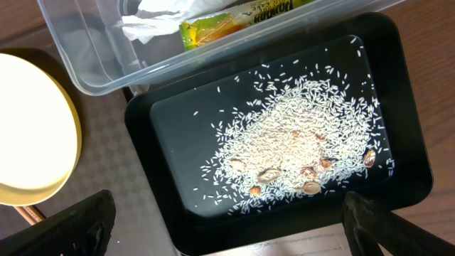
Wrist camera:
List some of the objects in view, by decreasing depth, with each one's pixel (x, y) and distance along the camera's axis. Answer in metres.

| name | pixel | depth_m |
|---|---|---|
| yellow bowl | [40, 133] | 0.289 |
| gray placemat | [109, 160] | 0.288 |
| black rectangular tray | [192, 232] | 0.285 |
| brown nut | [255, 191] | 0.272 |
| brown nut | [237, 165] | 0.269 |
| brown nut | [269, 176] | 0.269 |
| brown nut | [310, 188] | 0.267 |
| brown nut | [308, 172] | 0.264 |
| brown nut | [326, 163] | 0.260 |
| brown nut | [369, 160] | 0.256 |
| yellow green snack packet | [195, 32] | 0.233 |
| clear plastic container | [91, 43] | 0.203 |

